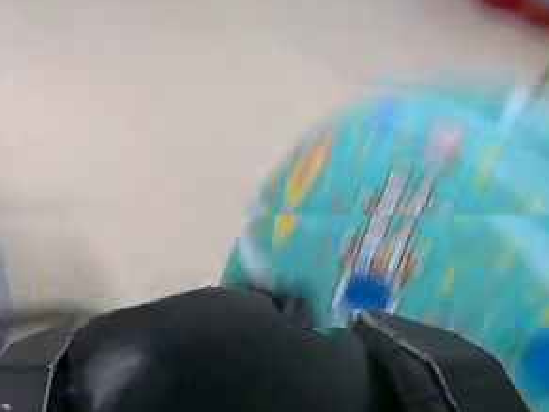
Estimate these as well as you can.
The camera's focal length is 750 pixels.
Could you estimate how much farther the spot at pixel (266, 230) is from the camera than the spot at pixel (246, 295)? A rough figure will do.
Answer: 19 cm
i need the depth for the spot at pixel (475, 139)
A rough figure will do.
Answer: 26 cm
Give me the range from the camera to the spot at pixel (432, 168). A rough figure will do.
Answer: 26 cm
How far does the camera sit from the spot at pixel (369, 369)? A rough figure will do.
Answer: 8 cm
Is the gap between the camera and the spot at pixel (510, 206) smaller than 40 cm? Answer yes or no.
Answer: yes
At what distance from the camera does the spot at pixel (449, 226) appear? A rough figure will do.
Answer: 24 cm
